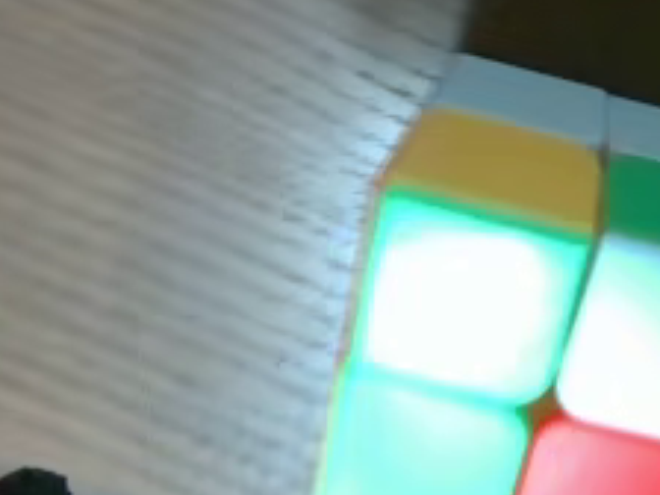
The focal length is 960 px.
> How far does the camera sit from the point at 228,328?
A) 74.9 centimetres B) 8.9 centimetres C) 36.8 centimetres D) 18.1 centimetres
D
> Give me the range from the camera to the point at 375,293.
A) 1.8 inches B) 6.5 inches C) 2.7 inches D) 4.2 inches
D
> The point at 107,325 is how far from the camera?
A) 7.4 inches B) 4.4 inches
A
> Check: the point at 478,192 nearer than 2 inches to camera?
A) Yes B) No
B
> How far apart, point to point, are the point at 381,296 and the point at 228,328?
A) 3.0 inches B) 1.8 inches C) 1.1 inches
A
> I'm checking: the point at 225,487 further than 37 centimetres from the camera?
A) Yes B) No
B
